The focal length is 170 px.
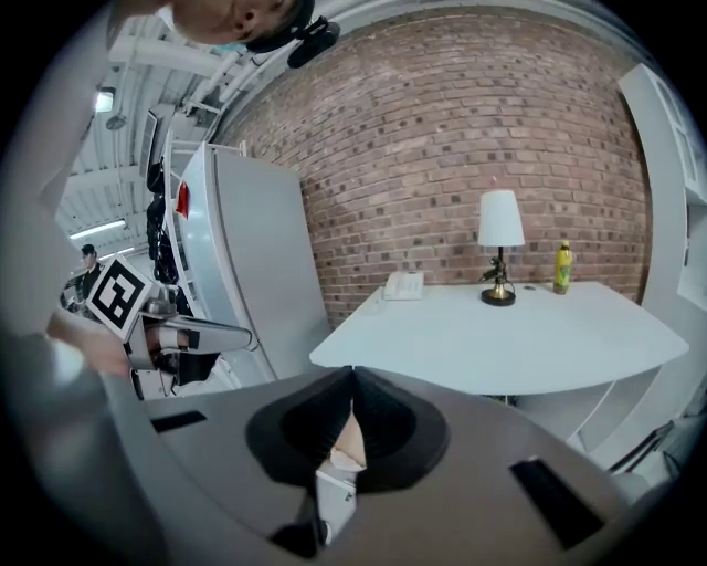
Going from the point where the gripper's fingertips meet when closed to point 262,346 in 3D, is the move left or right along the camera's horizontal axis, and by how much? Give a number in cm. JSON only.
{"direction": "left", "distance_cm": 40.3}

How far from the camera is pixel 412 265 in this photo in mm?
825

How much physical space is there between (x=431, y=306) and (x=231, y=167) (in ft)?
3.202

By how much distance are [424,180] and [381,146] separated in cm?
28.3

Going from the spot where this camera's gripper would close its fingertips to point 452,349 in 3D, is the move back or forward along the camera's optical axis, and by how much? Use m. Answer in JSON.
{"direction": "forward", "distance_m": 0.256}

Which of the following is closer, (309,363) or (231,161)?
(231,161)

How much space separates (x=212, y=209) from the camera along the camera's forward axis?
46.0 cm

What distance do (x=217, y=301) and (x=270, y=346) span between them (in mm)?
313

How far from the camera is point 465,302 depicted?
0.571 meters

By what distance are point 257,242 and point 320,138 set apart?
72.9 centimetres

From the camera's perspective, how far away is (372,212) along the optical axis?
2.702ft

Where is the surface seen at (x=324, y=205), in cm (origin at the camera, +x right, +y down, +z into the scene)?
(-18.6, -47.0, 92.4)

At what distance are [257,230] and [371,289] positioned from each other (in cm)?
66.5

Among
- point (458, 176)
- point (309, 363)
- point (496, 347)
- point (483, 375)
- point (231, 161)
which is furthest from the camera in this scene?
point (309, 363)

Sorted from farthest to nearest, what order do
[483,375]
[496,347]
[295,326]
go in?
[295,326], [496,347], [483,375]

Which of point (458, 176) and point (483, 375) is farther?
point (458, 176)

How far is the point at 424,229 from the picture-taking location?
745mm

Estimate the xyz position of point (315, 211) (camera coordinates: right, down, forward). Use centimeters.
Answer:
(-24.7, -44.7, 96.2)

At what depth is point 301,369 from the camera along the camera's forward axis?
0.853 metres

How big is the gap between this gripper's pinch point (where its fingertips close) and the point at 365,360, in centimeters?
31.5

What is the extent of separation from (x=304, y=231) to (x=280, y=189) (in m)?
0.268

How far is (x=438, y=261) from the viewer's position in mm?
764

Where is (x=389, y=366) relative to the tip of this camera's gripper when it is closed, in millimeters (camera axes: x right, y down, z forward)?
(85, 136, 251)

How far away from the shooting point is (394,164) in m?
0.697

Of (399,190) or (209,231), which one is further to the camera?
(399,190)

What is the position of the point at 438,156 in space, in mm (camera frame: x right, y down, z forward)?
(378, -587, 609)

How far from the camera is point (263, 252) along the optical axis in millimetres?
680
